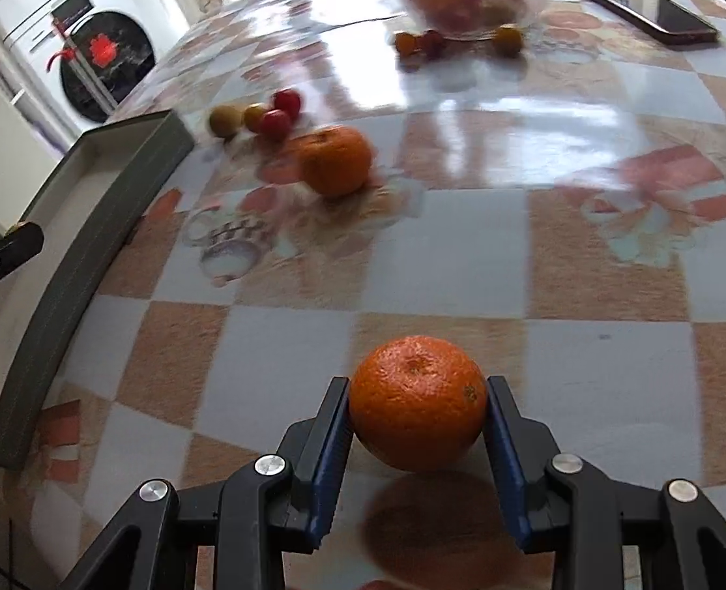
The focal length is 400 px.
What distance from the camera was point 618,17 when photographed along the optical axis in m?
0.22

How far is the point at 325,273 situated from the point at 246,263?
1.87 inches

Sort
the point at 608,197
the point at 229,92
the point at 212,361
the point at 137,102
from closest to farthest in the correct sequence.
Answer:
the point at 608,197 < the point at 212,361 < the point at 229,92 < the point at 137,102

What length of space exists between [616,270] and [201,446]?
0.602 ft

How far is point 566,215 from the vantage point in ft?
0.49

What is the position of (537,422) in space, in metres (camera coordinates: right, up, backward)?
(0.042, -0.031, -0.087)

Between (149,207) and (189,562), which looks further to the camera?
(149,207)

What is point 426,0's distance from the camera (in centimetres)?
21.4

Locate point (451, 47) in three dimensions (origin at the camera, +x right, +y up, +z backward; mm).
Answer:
(59, 178, -243)

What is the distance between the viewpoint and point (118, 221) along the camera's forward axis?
24.3 cm

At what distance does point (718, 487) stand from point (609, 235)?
108 millimetres

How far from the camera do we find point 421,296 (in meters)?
0.15

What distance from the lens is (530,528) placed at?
5.9 centimetres

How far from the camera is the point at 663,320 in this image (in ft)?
0.38

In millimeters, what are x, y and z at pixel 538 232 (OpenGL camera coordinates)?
(71, 26, -151)

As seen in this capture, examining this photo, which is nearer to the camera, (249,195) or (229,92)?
(249,195)

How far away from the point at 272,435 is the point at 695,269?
0.593 feet

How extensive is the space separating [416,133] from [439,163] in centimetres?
3.0

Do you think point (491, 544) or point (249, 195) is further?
point (249, 195)

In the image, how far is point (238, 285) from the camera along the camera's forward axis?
18.9cm

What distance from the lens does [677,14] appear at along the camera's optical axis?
0.629ft

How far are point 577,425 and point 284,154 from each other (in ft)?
0.69

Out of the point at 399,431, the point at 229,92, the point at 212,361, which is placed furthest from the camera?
the point at 229,92
